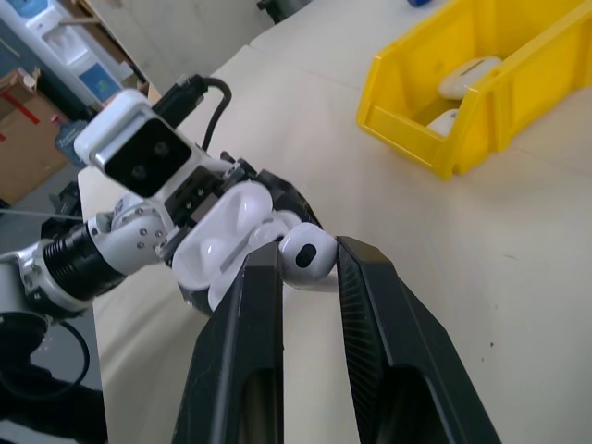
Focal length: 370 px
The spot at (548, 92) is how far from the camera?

27.2 centimeters

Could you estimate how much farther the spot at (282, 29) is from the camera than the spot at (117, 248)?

45.5 centimeters

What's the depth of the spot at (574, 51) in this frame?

26.0 centimeters

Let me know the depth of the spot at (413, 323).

6.4 centimeters

